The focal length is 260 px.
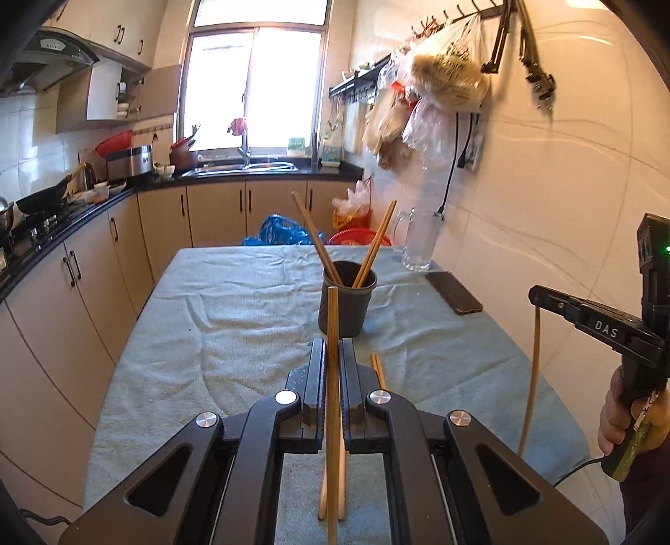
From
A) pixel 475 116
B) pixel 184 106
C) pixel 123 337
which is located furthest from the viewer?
pixel 184 106

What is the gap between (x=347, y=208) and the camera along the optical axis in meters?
1.35

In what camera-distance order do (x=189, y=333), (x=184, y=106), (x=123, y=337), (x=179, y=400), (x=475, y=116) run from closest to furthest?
(x=179, y=400) < (x=189, y=333) < (x=475, y=116) < (x=123, y=337) < (x=184, y=106)

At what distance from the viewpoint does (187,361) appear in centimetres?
31.6

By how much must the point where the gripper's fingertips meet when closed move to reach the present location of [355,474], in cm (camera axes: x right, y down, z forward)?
(2.4, 17.1, 8.5)

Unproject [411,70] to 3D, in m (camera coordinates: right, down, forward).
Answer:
(0.221, -0.587, 0.522)

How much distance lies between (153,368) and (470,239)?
83.8 centimetres

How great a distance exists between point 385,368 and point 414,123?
74.0 centimetres

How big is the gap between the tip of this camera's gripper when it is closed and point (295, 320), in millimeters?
309

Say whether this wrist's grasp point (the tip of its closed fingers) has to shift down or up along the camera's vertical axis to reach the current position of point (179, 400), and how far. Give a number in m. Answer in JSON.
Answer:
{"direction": "down", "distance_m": 0.119}

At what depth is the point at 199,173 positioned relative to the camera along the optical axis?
1380 millimetres

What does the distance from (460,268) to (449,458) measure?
80.6 cm

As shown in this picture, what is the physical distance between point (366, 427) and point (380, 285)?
0.50m

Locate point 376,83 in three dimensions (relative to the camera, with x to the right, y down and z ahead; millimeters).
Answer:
(242, -1106, 1129)

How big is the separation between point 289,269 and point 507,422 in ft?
1.72

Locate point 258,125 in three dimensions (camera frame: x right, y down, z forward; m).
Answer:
(-0.594, -1.218, 1.717)

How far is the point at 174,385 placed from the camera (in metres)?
0.28

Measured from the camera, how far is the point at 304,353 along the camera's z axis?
36.9cm

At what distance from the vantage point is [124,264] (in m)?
1.09

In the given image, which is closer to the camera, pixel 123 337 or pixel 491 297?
pixel 491 297

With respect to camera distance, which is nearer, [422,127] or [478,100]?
[478,100]

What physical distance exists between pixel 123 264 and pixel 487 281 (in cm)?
167.2

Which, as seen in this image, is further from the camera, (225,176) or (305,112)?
(305,112)

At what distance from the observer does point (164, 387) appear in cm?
26.8

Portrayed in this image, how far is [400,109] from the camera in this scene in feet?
2.87

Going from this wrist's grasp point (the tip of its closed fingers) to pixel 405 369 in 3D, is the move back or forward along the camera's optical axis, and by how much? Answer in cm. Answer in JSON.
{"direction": "forward", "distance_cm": 22.7}

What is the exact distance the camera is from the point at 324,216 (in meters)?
1.59
